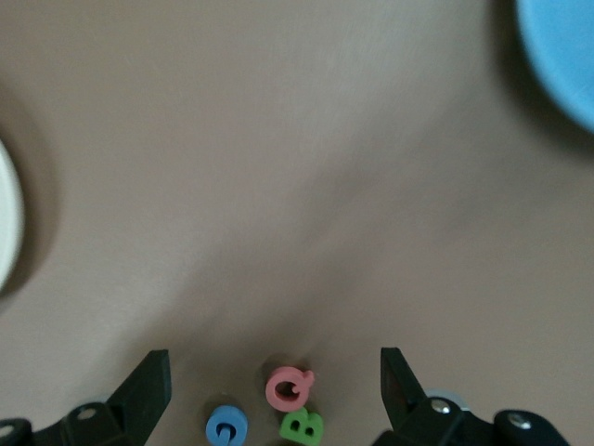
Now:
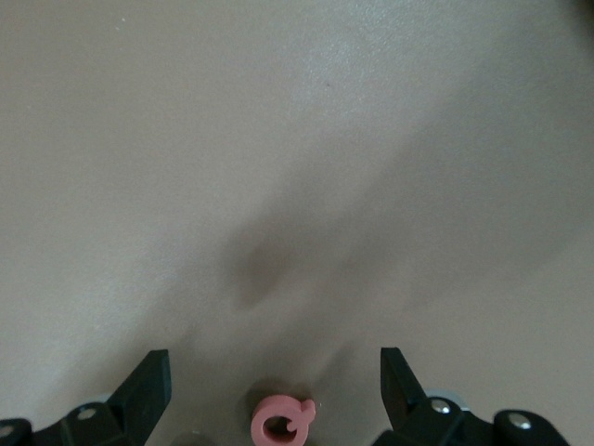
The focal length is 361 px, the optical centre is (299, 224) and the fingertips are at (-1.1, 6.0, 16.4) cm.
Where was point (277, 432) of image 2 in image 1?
[285, 393]
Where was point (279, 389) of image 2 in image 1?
[288, 361]
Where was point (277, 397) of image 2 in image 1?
[285, 367]
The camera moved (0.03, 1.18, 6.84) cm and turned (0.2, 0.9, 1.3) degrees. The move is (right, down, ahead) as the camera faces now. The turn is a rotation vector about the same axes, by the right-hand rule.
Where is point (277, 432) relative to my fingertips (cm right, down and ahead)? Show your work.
Same point in image 1: (285, 393)
Lens distortion: small
Without the rotation = (285, 393) rotated by (-0.2, -0.9, -1.3) degrees = (283, 395)
Parallax in y = 395 − 432 = -37 px
Pixels from centre = 395 − 224 = 171 px
Depth = (focal length × move down − pixels from centre × move ahead) ÷ parallax = (361 × 1.18 − 171 × 6.84) ÷ (-37) = (425.98 − 1169.64) ÷ (-37) = -743.66 ÷ (-37) = 20.1 cm
Right of the camera = (x − centre x) × depth ÷ focal length = (277 − 299) × 20.1 ÷ 361 = -1.2 cm
Down from the camera = (y − centre y) × depth ÷ focal length = (432 − 224) × 20.1 ÷ 361 = 11.6 cm
From the fingertips = (right, down, depth) − fingertips = (-1.2, 11.6, 20.1) − (-1.1, 6.0, 16.4) = (-0.1, 5.6, 3.7) cm
Would closing now pinch that exact spot? no
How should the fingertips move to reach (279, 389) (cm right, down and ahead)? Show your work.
Same point in image 1: (288, 361)
Lens distortion: small
Without the rotation = (288, 361) rotated by (-0.2, -0.9, -1.3) degrees = (285, 363)
Parallax in y = 363 − 389 = -26 px
Pixels from centre = 363 − 224 = 139 px
Depth = (focal length × move down − pixels from centre × move ahead) ÷ parallax = (361 × 1.18 − 139 × 6.84) ÷ (-26) = (425.98 − 950.76) ÷ (-26) = -524.78 ÷ (-26) = 20.2 cm
Right of the camera = (x − centre x) × depth ÷ focal length = (279 − 299) × 20.2 ÷ 361 = -1.1 cm
Down from the camera = (y − centre y) × depth ÷ focal length = (389 − 224) × 20.2 ÷ 361 = 9.2 cm
From the fingertips = (right, down, depth) − fingertips = (-1.1, 9.2, 20.2) − (-1.1, 6.0, 16.4) = (0.0, 3.2, 3.8) cm
Would closing now pinch that exact spot? no
